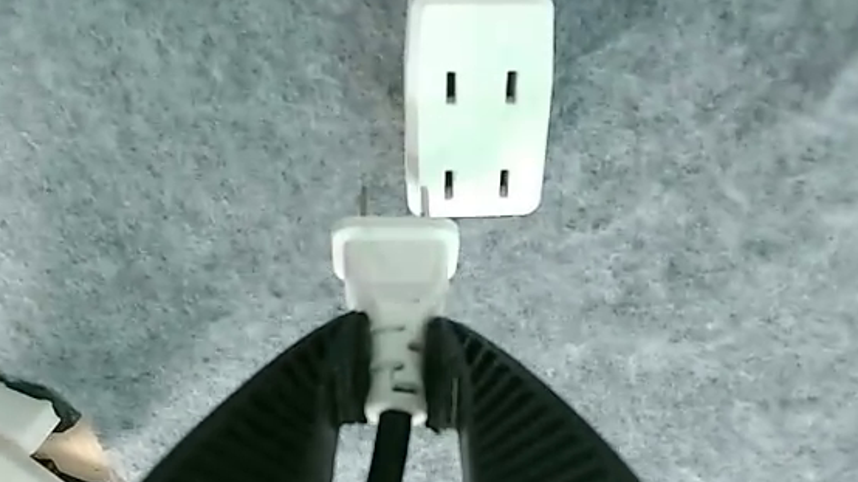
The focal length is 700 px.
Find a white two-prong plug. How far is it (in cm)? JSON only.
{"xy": [394, 262], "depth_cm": 13.2}
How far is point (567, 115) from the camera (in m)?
0.18
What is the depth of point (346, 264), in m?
0.13
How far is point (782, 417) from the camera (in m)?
0.23
